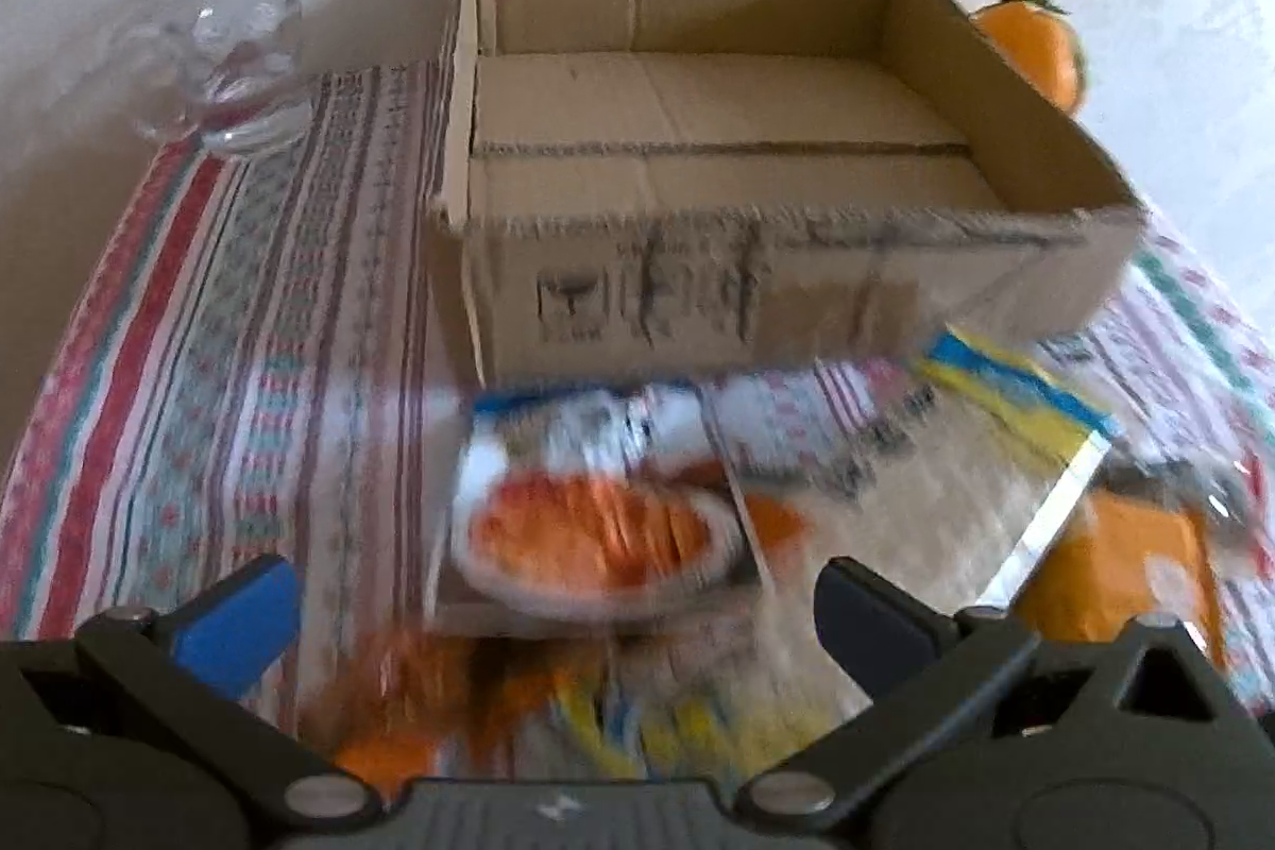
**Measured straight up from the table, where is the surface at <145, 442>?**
about 0.0cm

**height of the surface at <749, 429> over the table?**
about 0.0cm

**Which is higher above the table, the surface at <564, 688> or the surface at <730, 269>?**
the surface at <730, 269>

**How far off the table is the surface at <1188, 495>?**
about 1.8cm

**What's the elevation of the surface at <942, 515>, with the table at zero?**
about 3.3cm

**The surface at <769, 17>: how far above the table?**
about 3.5cm

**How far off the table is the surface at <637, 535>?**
about 2.9cm

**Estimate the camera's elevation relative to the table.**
about 19.8cm

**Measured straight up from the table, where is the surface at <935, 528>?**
about 3.3cm

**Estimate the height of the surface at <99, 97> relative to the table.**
about 2.0cm

